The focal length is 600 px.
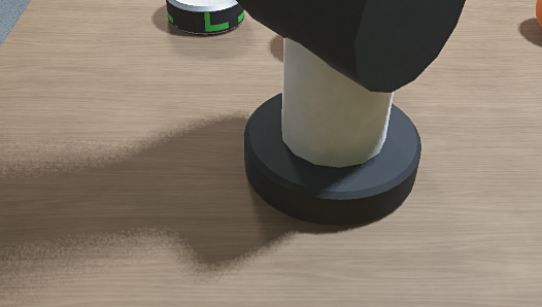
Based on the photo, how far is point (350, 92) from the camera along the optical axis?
39.6 cm

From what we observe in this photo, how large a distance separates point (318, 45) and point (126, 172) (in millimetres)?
207

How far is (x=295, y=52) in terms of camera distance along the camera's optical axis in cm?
39.7

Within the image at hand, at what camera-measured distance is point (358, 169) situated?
1.440ft

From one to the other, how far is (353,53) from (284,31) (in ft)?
0.220

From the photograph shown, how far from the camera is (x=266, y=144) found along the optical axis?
45.9cm

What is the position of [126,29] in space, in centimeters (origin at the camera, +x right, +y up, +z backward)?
(-15.6, 13.4, -65.4)

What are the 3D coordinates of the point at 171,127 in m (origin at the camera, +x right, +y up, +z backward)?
(-0.086, 0.023, -0.529)

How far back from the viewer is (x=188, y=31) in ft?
2.109

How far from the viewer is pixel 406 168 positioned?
1.444ft

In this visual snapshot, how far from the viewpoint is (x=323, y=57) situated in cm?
37.2

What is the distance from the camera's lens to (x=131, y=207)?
0.457 meters
